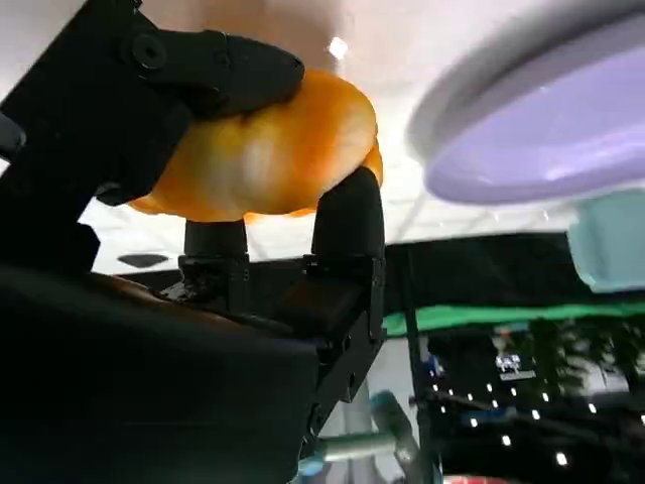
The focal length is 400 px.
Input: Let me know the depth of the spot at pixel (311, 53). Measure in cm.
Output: 17.3 centimeters
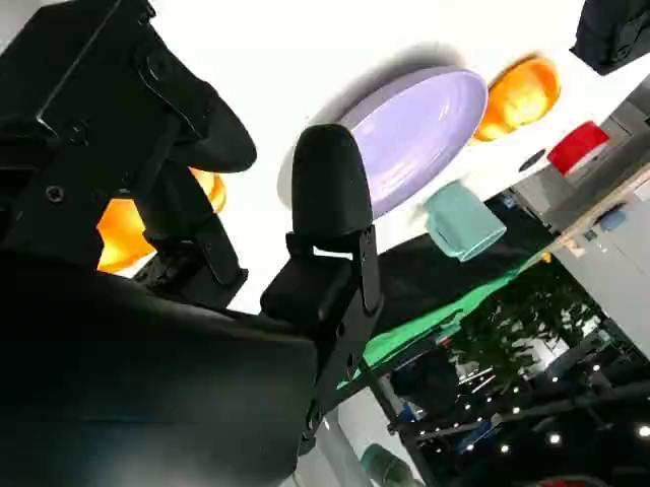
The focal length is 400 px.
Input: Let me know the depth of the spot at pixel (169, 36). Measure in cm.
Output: 19.0 centimeters
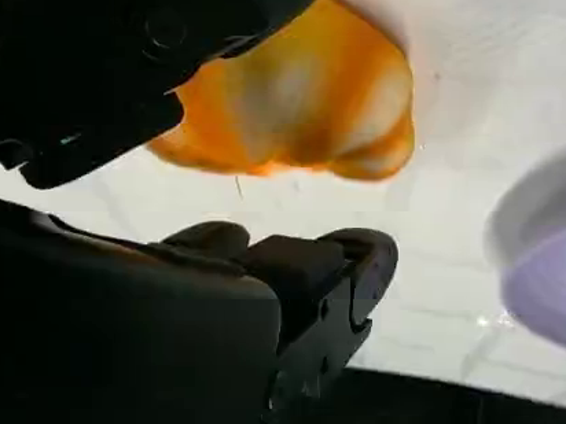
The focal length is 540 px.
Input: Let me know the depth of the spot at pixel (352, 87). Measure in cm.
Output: 18.3 centimeters
